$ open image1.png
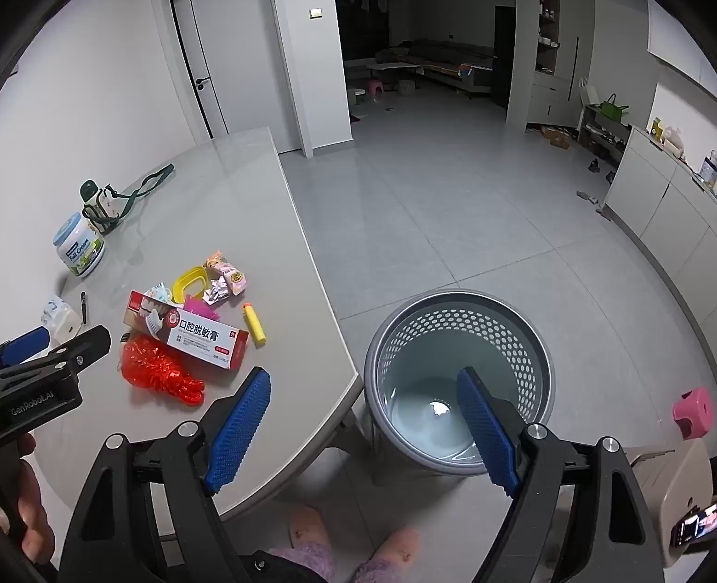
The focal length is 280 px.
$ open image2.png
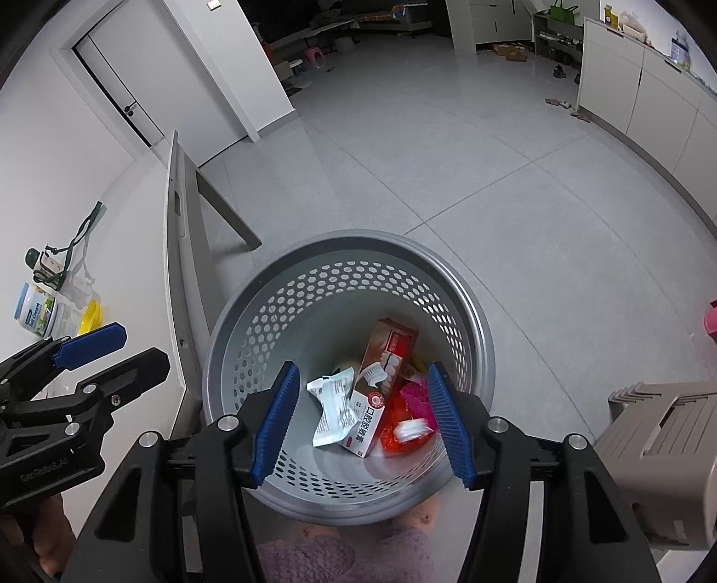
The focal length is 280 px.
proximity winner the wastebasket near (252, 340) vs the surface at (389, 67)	the wastebasket near (252, 340)
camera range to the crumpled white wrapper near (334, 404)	13 inches
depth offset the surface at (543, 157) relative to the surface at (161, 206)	29 inches
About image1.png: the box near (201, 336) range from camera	12 inches
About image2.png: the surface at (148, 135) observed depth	66 inches
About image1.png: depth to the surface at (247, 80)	69 inches
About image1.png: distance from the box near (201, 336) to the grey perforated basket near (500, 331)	17 inches
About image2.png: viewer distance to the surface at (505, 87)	63 inches
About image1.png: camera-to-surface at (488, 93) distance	129 inches
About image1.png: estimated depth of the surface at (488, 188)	70 inches
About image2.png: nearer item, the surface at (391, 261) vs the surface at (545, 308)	the surface at (391, 261)
